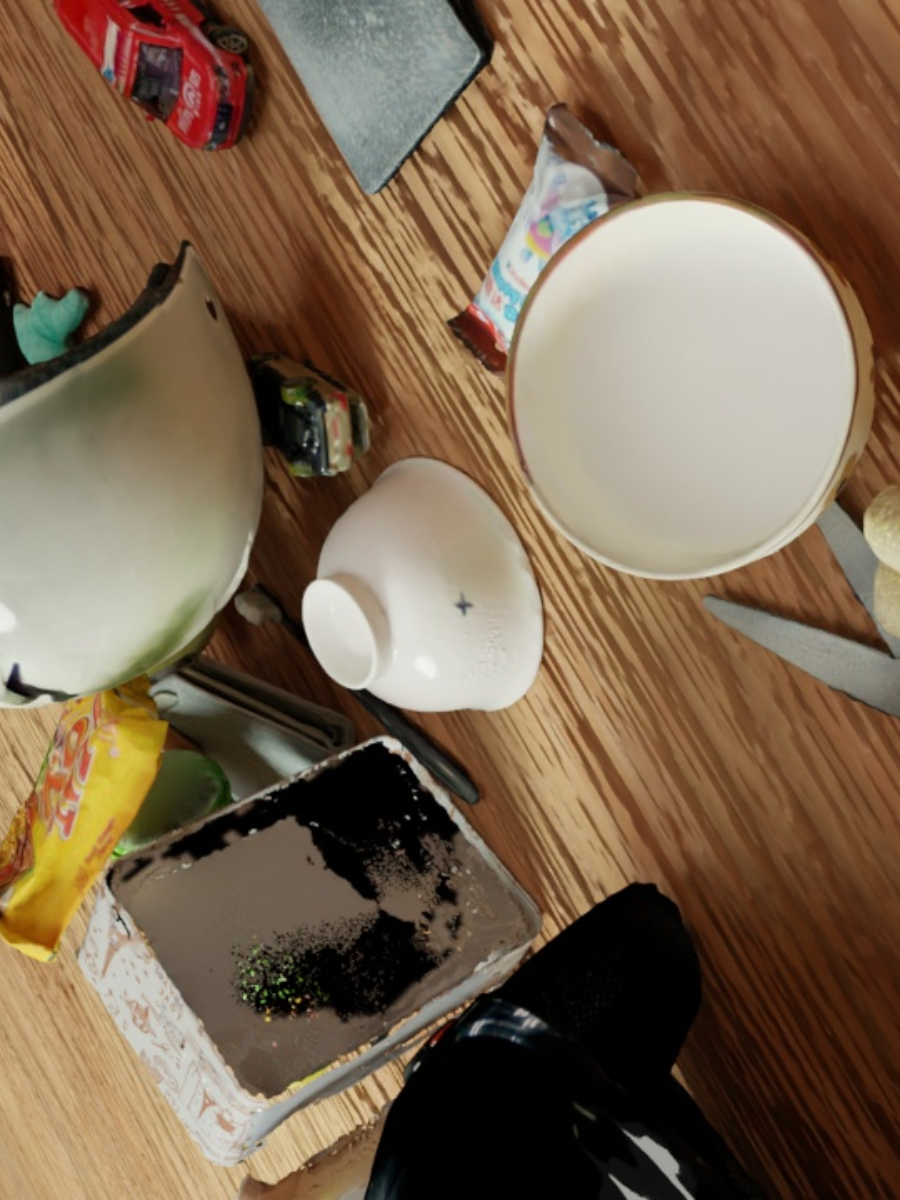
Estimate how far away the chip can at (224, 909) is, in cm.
82.7
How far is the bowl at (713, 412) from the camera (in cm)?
47.0
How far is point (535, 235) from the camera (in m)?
0.53
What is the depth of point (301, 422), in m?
0.67
